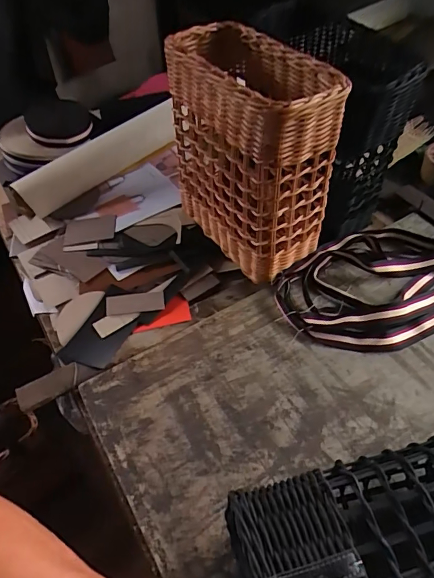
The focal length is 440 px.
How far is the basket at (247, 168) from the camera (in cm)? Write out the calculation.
Edges: (253, 29), (255, 283)
Actual span ~ 38.3 cm
Span in pixels = sqrt((255 - 253)**2 + (283 - 29)**2) = 254 px
Distance from the camera = focal length * actual span / span in pixels = 440 * 38.3 / 254 = 66.3 cm
